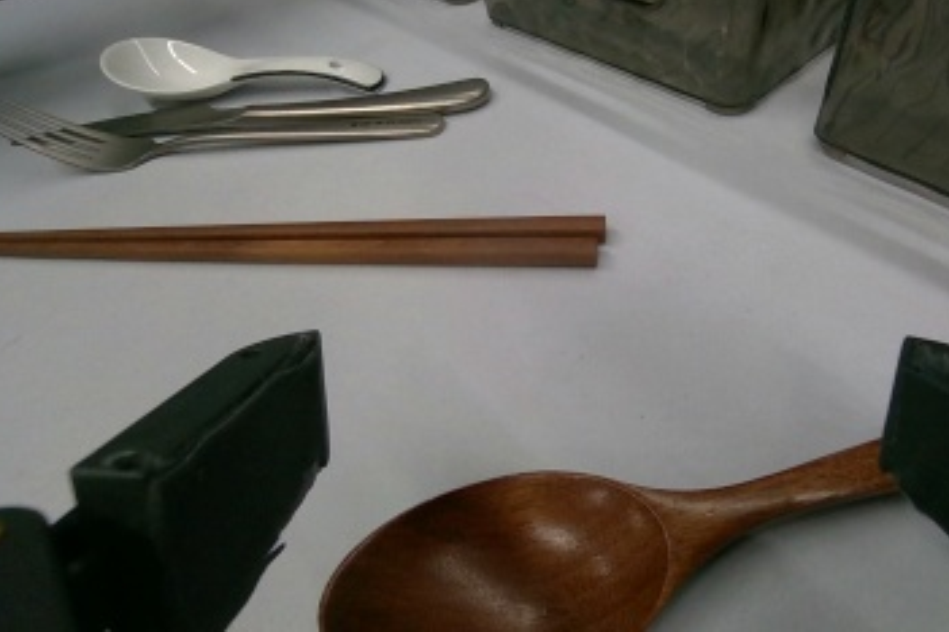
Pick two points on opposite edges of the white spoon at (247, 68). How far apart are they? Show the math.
True span ~ 12.8 cm
Edges: (104, 68), (377, 68)
Apparent span = 377 - 104 = 273 px
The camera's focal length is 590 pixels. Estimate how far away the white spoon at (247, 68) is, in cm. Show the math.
Depth = focal length * true span / apparent span = 590 * 12.8 / 273 = 27.7 cm
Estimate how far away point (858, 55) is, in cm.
16.5
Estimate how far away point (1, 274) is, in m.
0.213
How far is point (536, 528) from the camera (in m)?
0.116
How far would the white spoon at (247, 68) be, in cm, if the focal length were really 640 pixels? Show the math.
Depth = focal length * true span / apparent span = 640 * 12.8 / 273 = 30.0 cm
